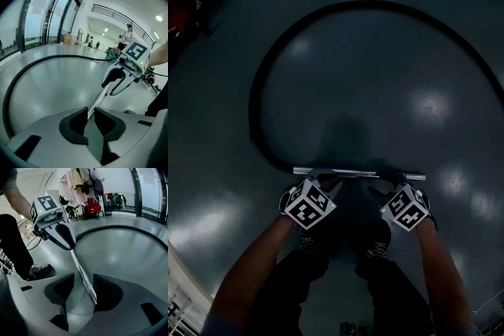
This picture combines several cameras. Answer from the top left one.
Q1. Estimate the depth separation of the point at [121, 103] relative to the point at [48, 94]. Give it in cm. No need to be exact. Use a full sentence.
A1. The point at [121, 103] sits deeper in the scene than the point at [48, 94], by 5 cm.

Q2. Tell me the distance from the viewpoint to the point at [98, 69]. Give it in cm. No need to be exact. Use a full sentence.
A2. The distance from the camera to the point at [98, 69] is 66 cm.

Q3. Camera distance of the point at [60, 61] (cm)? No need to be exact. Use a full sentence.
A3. In this image, the depth of the point at [60, 61] is roughly 60 cm.

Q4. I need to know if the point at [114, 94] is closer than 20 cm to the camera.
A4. yes

